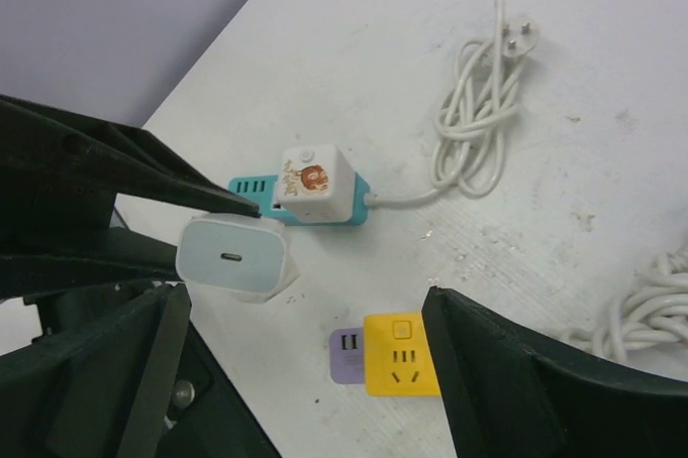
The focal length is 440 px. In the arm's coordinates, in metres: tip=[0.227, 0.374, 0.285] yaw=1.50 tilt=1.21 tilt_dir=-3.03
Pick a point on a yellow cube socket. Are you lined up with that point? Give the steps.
Yellow cube socket: pixel (398, 362)
Spot straight below the gripper: (444, 344)
Error right in the picture ≈ -0.019 m
Error up in the picture ≈ -0.018 m
Picture right, in the arm's axes = (cos(yaw), sin(yaw)) = (cos(1.50), sin(1.50)) = (0.071, 0.997)
Picture up, in the arm's axes = (-sin(yaw), cos(yaw)) = (-0.997, 0.071)
Move = error right × picture right + error up × picture up = -0.019 × (0.071, 0.997) + (-0.018) × (-0.997, 0.071) = (0.017, -0.020) m
Goal = tip + move = (0.227, 0.374) + (0.017, -0.020) = (0.244, 0.354) m
Length of the move = √(0.017² + (-0.020)²) = 0.026 m
Lined up (within 0.02 m)? 0.026 ≥ 0.02, so no
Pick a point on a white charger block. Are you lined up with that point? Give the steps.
White charger block: pixel (315, 186)
Spot straight below the gripper: (444, 344)
Error right in the picture ≈ -0.083 m
Error up in the picture ≈ 0.130 m
Picture right, in the arm's axes = (cos(yaw), sin(yaw)) = (cos(1.50), sin(1.50)) = (0.071, 0.997)
Picture up, in the arm's axes = (-sin(yaw), cos(yaw)) = (-0.997, 0.071)
Move = error right × picture right + error up × picture up = -0.083 × (0.071, 0.997) + 0.130 × (-0.997, 0.071) = (-0.136, -0.074) m
Goal = tip + move = (0.227, 0.374) + (-0.136, -0.074) = (0.091, 0.300) m
Length of the move = √((-0.136)² + (-0.074)²) = 0.155 m
Lined up (within 0.02 m)? 0.155 ≥ 0.02, so no
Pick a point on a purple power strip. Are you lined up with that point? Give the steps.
Purple power strip: pixel (345, 338)
Spot straight below the gripper: (444, 344)
Error right in the picture ≈ -0.092 m
Error up in the picture ≈ 0.008 m
Picture right, in the arm's axes = (cos(yaw), sin(yaw)) = (cos(1.50), sin(1.50)) = (0.071, 0.997)
Picture up, in the arm's axes = (-sin(yaw), cos(yaw)) = (-0.997, 0.071)
Move = error right × picture right + error up × picture up = -0.092 × (0.071, 0.997) + 0.008 × (-0.997, 0.071) = (-0.015, -0.091) m
Goal = tip + move = (0.227, 0.374) + (-0.015, -0.091) = (0.212, 0.283) m
Length of the move = √((-0.015)² + (-0.091)²) = 0.092 m
Lined up (within 0.02 m)? 0.092 ≥ 0.02, so no
